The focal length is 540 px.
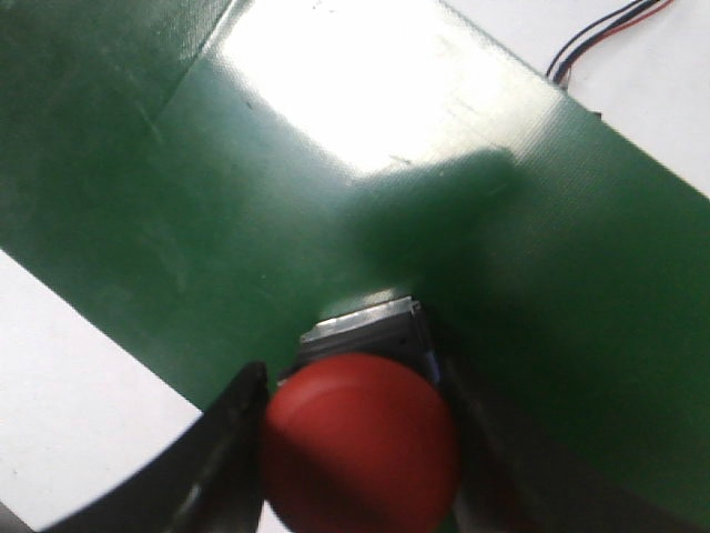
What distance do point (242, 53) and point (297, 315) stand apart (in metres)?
0.083

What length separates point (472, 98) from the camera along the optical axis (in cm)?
16.1

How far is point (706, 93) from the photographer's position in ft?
0.717

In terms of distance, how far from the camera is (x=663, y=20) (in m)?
0.218

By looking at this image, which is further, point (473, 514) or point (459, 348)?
point (459, 348)

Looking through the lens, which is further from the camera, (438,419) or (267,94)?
(267,94)

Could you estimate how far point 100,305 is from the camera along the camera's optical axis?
0.602 feet

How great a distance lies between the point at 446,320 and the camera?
0.554 ft

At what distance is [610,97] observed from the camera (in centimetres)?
22.2

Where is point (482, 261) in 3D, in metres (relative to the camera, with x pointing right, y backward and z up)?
(0.040, -0.166, -0.002)

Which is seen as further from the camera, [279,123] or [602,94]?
[602,94]

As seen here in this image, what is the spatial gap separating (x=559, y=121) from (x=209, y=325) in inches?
4.92

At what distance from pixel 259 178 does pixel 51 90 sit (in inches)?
2.93

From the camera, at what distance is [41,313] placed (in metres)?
0.264

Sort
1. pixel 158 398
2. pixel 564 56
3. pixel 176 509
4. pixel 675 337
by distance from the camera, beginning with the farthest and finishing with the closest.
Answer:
pixel 158 398
pixel 564 56
pixel 675 337
pixel 176 509

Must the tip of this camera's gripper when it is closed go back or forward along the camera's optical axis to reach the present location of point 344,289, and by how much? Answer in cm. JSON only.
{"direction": "forward", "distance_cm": 5.6}

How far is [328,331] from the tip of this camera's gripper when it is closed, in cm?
2.2

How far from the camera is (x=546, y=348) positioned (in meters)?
0.166

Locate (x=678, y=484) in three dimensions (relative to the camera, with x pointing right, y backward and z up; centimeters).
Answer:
(9.8, -16.6, -7.0)

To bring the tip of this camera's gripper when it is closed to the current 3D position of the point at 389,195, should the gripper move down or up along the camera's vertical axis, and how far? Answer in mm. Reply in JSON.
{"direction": "up", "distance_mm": 50}

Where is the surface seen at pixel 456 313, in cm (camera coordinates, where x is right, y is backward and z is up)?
(3.2, -16.8, -1.9)

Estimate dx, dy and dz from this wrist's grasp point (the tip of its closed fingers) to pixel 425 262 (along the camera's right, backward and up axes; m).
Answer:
(0.020, -0.052, 0.029)

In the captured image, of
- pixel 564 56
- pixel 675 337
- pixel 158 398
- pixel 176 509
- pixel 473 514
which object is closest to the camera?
pixel 176 509

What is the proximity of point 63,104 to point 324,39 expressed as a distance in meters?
0.088

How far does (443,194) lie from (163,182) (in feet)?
0.293

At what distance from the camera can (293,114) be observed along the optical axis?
0.552 ft

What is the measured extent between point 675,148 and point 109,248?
217 millimetres
